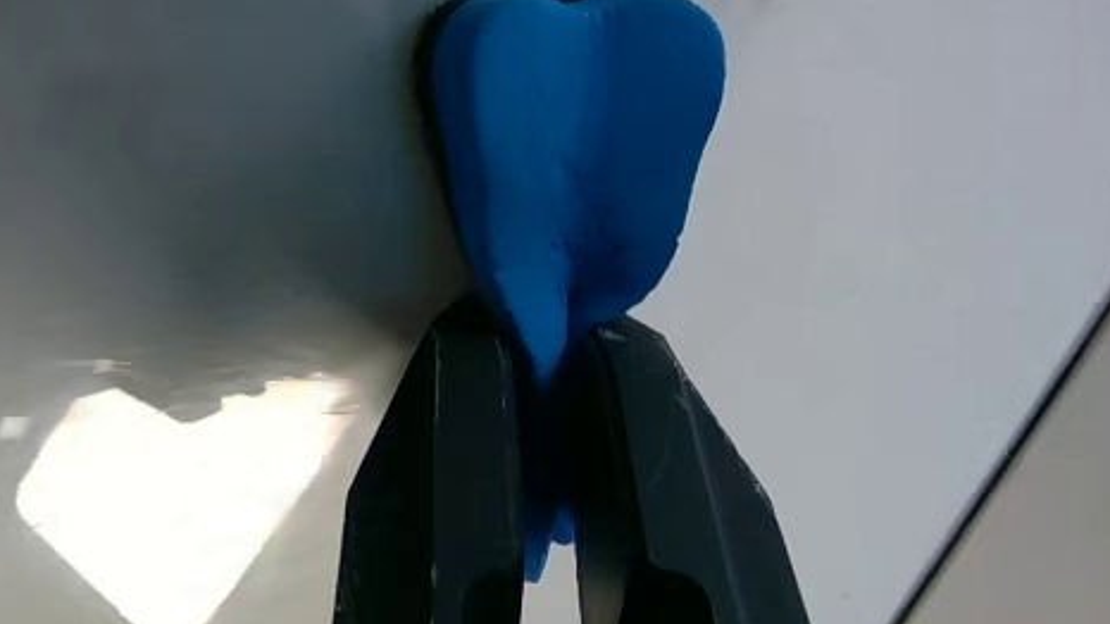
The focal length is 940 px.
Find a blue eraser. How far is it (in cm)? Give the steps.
Position in the image: (582, 122)
Opposite edges: (446, 195), (693, 179)
Span in pixels = √((693 − 446)² + (195 − 179)²) = 248 px
Real span ≈ 3.0 cm
Distance from the camera = focal length × real span ÷ span in pixels = 940 × 3.0 ÷ 248 = 11.4 cm
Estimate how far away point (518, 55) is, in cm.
10.2
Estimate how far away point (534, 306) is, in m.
0.110
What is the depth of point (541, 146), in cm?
10.6
